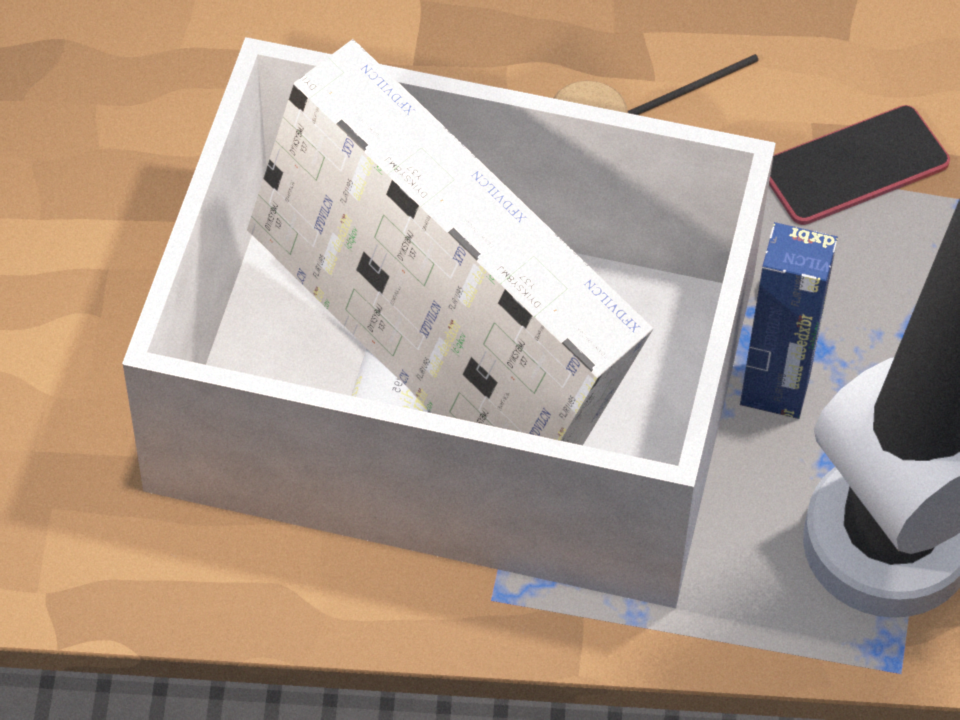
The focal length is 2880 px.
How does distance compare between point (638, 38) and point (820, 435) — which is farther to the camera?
point (638, 38)

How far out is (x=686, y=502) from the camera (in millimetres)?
1945

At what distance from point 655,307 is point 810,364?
158mm

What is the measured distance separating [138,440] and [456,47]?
0.488 metres

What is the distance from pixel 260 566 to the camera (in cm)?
208.3

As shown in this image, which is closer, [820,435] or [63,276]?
[820,435]

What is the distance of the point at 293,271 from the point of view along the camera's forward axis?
211.1 cm

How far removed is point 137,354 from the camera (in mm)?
1979

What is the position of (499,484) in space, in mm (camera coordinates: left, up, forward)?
(-13, -86, 1985)

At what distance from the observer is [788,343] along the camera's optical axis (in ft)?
6.830

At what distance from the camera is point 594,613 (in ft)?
6.775

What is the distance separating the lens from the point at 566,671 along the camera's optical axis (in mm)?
2039

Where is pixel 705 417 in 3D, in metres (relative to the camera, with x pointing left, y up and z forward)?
(-0.153, -0.039, 1.957)

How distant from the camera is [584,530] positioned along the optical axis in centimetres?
200.9

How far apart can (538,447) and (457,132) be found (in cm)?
31.3

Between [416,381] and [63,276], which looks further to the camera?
[63,276]

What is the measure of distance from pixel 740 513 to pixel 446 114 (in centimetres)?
36.6
